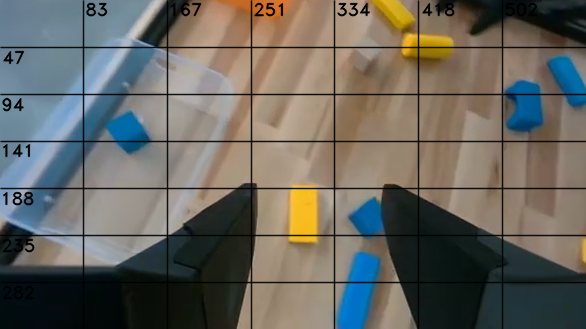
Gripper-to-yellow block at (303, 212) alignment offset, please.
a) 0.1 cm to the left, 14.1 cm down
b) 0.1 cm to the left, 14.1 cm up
a

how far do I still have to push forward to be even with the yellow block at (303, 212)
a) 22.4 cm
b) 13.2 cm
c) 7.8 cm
a

